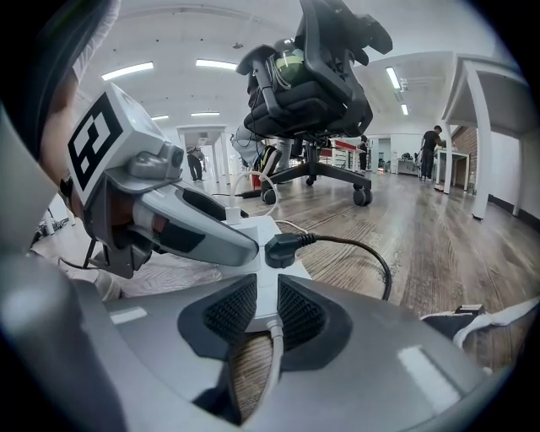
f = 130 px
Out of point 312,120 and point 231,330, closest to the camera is point 231,330.
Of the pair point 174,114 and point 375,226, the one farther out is point 174,114.
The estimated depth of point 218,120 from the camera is 4.61 m.
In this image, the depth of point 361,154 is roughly 3.70 m.
